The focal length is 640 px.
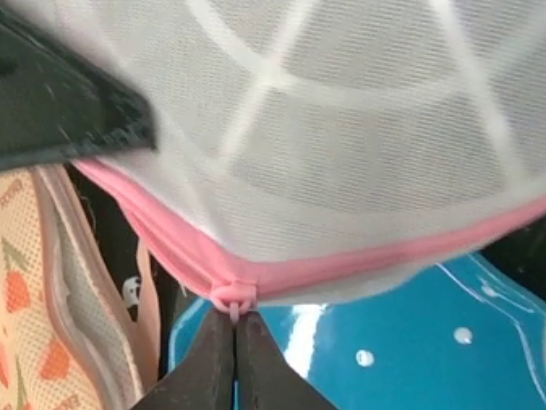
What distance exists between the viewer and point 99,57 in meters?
0.15

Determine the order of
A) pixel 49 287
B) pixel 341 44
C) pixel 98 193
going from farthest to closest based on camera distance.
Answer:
pixel 98 193
pixel 49 287
pixel 341 44

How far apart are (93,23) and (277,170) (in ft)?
0.18

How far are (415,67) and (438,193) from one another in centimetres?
2.8

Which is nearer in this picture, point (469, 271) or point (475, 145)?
point (475, 145)

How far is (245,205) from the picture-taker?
14.5cm

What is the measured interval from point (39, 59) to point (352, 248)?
85 mm

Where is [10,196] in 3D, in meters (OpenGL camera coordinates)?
(-0.146, 0.004, -0.345)

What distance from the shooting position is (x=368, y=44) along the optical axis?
13.4 cm

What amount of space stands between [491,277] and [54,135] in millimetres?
186

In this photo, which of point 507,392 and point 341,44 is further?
point 507,392

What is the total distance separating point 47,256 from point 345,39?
250 millimetres

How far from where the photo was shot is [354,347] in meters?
0.29

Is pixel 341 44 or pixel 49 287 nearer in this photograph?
pixel 341 44

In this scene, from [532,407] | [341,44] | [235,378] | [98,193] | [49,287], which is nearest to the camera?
[235,378]

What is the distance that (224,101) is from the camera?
144 millimetres

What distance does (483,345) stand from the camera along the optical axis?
0.27 metres

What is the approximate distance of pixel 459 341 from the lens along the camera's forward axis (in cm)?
27.6

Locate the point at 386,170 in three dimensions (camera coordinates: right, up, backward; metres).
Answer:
(0.024, 0.007, -0.140)

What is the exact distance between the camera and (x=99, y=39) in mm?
151

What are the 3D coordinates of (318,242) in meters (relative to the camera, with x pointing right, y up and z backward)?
(0.010, -0.008, -0.143)

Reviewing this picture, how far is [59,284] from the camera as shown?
0.34 m

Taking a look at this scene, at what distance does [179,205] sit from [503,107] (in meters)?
0.07
